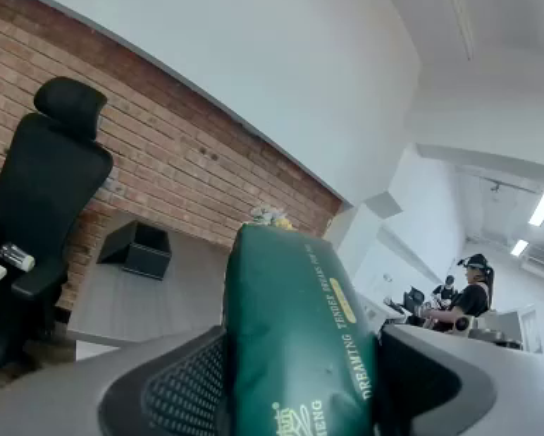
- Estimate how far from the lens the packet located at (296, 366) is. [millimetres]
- Close to 69 millimetres.
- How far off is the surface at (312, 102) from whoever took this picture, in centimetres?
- Roughly 105.5 centimetres.
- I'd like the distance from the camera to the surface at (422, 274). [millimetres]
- It's 2863 millimetres away.
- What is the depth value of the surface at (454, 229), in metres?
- About 2.884 metres.
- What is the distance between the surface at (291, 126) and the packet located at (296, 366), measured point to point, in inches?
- About 43.8 inches.
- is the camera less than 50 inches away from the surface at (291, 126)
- yep
